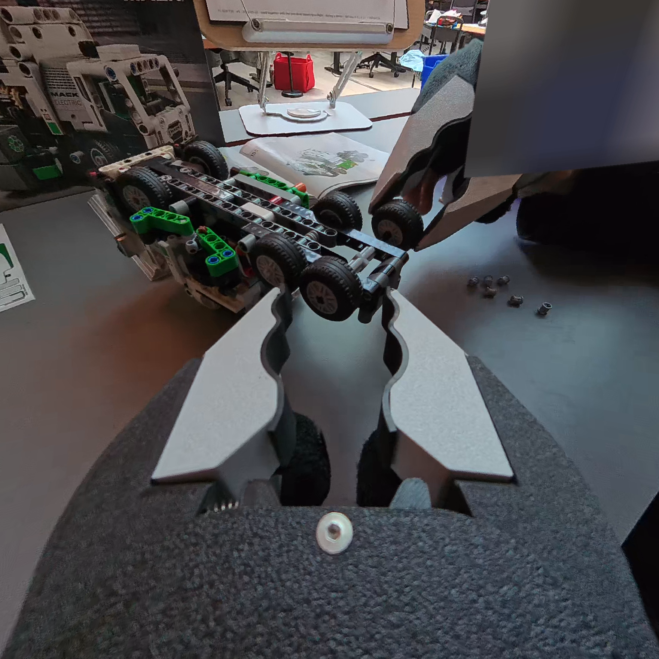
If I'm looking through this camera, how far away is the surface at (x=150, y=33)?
Approx. 31.1 cm

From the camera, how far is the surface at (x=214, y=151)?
Approx. 21.3 cm

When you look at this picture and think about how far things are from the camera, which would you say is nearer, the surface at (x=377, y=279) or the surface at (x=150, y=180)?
The surface at (x=377, y=279)

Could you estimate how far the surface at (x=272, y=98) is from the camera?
Approx. 325.6 cm

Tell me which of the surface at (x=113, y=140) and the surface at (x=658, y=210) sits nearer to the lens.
The surface at (x=658, y=210)

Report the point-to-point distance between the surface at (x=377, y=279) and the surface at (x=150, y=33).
Approx. 38.7 cm

